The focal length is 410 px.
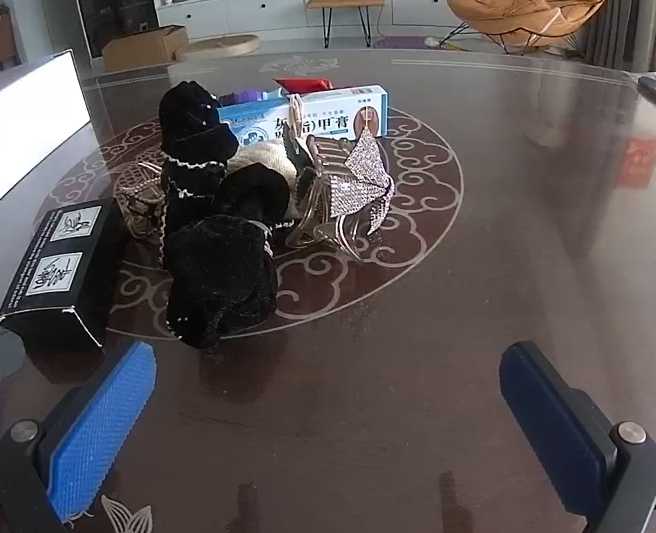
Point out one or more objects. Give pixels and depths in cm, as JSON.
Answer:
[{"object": "blue-and-white carton", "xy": [318, 117], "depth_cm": 31.3}]

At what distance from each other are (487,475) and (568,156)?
0.281m

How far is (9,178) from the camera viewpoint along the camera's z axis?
12.90 inches

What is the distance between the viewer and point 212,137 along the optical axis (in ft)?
0.667

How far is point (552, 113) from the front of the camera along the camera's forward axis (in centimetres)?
36.6

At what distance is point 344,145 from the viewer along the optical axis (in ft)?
0.635

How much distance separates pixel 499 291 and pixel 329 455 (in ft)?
0.403

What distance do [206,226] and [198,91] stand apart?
8.5 centimetres

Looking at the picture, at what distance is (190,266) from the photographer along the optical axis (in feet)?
0.543

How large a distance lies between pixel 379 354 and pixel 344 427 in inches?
1.59

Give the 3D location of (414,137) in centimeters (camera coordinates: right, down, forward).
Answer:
(7.5, -11.0, 33.6)

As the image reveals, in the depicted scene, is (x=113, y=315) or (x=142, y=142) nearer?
(x=113, y=315)

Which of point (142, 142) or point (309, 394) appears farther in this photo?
point (142, 142)

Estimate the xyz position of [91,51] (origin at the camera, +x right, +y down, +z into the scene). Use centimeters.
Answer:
(-215.8, -188.9, 288.5)

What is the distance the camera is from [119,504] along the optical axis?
5.39 inches

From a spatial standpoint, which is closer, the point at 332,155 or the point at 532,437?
the point at 532,437

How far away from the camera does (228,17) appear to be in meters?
2.565

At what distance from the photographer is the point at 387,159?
31.3 centimetres
